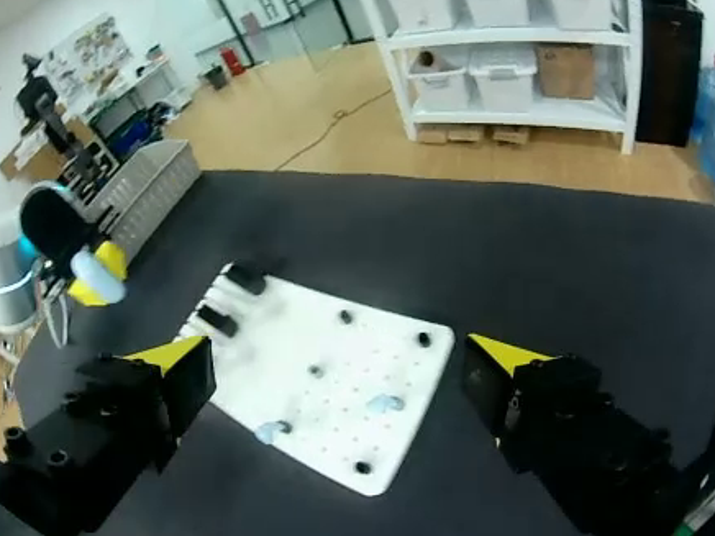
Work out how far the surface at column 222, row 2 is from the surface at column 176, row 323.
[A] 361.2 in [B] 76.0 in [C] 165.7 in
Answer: C
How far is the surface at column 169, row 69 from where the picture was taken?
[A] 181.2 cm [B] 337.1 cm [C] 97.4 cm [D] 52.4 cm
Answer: B
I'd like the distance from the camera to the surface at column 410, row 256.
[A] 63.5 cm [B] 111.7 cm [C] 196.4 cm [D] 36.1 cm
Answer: D
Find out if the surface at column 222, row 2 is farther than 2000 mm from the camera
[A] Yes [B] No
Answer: A
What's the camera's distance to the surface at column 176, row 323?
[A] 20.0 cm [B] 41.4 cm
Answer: B
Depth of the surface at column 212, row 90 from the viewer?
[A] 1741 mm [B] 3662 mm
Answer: B
